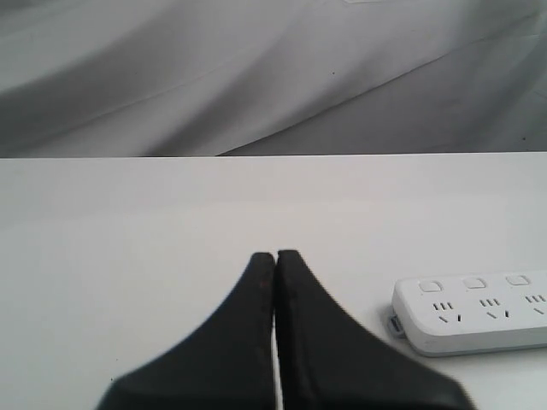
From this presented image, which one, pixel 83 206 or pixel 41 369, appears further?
pixel 83 206

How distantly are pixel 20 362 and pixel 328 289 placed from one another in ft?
0.91

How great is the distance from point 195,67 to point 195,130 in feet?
0.45

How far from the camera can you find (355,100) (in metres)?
0.96

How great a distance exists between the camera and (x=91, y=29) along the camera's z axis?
31.65 inches

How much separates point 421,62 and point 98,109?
703 mm

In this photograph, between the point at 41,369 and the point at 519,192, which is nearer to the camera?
the point at 41,369

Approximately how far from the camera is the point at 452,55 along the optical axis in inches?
37.03

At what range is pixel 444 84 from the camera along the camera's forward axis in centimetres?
97.2

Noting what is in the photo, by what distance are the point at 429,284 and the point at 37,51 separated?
2.638ft

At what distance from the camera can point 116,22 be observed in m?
0.81

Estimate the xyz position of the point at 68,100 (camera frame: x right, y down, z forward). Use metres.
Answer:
(-0.412, -0.174, 0.861)

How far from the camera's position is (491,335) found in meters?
0.34

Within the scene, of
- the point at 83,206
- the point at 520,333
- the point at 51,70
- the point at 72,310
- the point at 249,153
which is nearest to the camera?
the point at 520,333

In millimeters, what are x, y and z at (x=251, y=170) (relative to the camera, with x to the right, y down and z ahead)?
(-32, -25, 657)

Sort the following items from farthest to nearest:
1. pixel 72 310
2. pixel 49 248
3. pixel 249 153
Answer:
1. pixel 249 153
2. pixel 49 248
3. pixel 72 310

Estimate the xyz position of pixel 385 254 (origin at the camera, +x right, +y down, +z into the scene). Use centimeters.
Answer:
(12.7, 7.6, 47.3)

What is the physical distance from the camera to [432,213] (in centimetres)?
54.5

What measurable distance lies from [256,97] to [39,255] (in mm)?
567

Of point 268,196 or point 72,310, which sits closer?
point 72,310

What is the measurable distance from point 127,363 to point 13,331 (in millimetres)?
119

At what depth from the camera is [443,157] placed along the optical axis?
694mm

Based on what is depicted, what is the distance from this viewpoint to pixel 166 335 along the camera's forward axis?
37.6 cm
